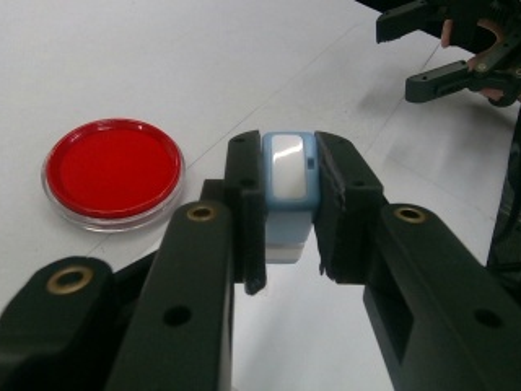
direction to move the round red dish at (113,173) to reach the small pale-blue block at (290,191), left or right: right
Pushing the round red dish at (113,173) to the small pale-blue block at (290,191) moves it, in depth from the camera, closer
